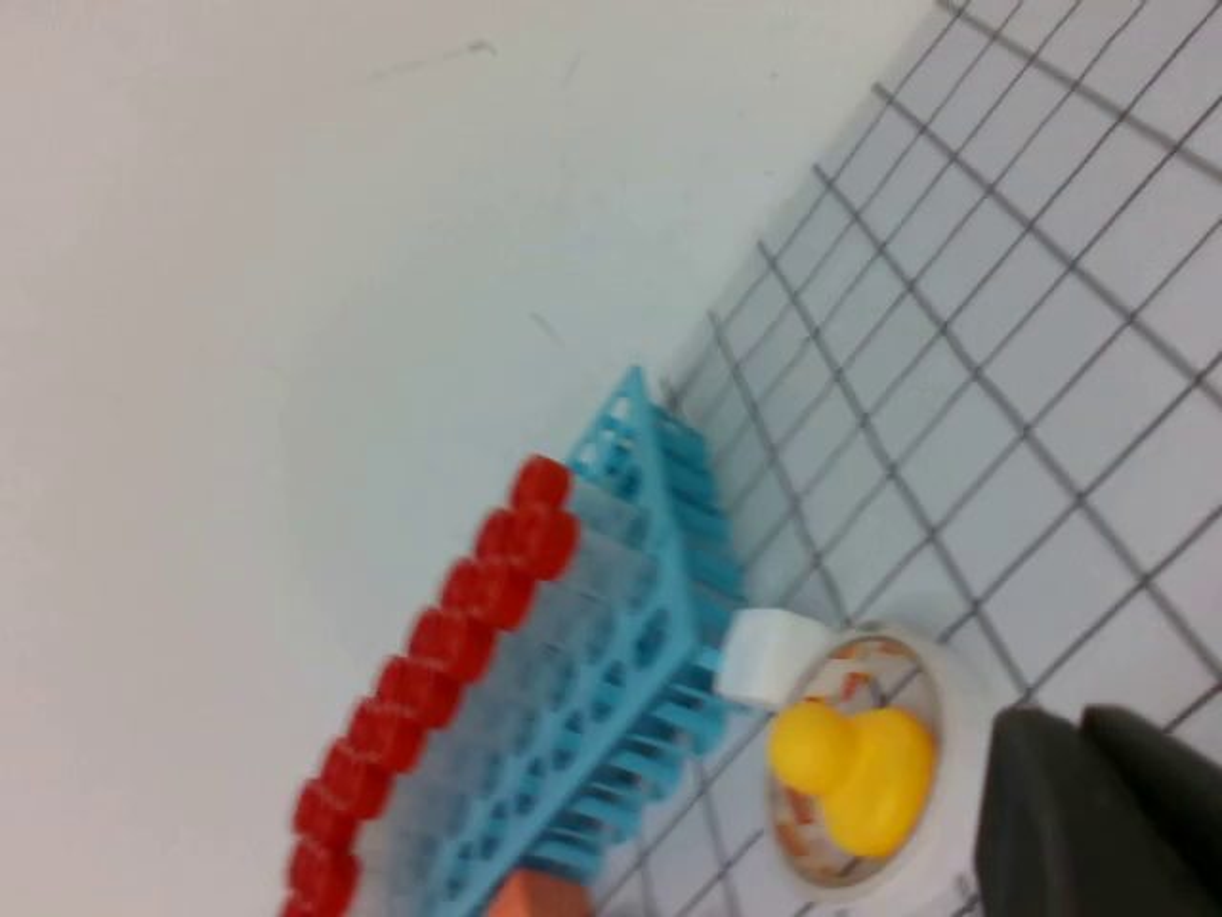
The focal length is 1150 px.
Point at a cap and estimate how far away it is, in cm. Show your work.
Location: (545, 482)
Edge pixels: (514, 481), (569, 481)
Span in the image = 569 - 514 = 55 px
Physical span ≈ 2.4 cm
Distance = focal length × physical span / span in the image = 1150 × 2.4 / 55 = 50.2 cm
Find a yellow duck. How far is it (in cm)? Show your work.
Location: (867, 763)
Edge pixels: (777, 774), (929, 786)
Span in the image = √((929 - 777)² + (786 - 774)²) = 152 px
Physical span ≈ 4.7 cm
Distance = focal length × physical span / span in the image = 1150 × 4.7 / 152 = 35.6 cm
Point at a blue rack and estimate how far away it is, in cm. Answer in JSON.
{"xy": [638, 707], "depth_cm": 43.9}
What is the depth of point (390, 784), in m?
0.511
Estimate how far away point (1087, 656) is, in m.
0.330
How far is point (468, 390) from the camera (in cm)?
64.9
